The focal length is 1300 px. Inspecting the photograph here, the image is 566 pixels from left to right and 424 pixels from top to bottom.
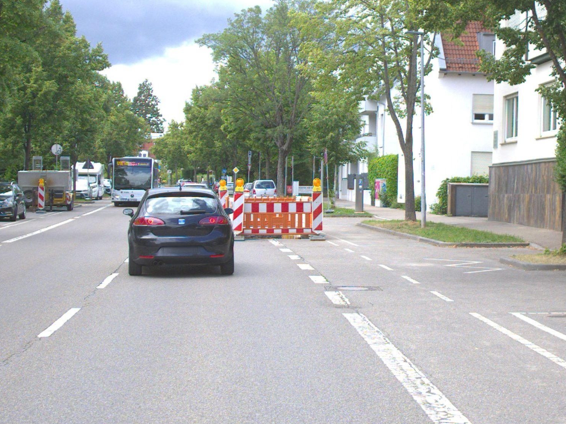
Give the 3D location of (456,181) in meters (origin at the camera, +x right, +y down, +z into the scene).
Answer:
(7.76, -1.35, 58.15)

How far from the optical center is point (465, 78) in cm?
6087

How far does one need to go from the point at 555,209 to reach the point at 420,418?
30428mm

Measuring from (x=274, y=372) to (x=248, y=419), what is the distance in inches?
82.7

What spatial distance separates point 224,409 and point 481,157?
53.2 meters

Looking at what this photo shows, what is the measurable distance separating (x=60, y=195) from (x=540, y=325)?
53252 mm

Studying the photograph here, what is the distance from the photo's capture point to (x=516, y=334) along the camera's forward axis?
13.4 meters

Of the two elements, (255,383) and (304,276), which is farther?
(304,276)

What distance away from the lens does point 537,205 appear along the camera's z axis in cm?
4037

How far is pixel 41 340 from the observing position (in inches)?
498

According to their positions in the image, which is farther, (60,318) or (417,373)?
(60,318)

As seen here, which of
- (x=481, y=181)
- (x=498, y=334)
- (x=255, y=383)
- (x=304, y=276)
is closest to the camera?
(x=255, y=383)

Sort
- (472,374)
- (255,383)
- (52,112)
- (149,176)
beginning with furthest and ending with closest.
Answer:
(149,176) → (52,112) → (472,374) → (255,383)

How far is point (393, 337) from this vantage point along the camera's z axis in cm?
1313

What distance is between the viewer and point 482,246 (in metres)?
31.3

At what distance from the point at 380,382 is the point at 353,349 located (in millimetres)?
1952

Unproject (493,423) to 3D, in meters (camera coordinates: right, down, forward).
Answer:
(1.37, 1.37, 8.47)

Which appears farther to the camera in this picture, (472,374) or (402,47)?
(402,47)

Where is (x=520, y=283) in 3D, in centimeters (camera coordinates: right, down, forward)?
(368, 110, 2015)

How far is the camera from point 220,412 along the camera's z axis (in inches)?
342

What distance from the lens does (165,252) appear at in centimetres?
2022

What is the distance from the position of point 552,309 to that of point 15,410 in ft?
29.7

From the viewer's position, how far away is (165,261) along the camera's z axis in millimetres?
19966
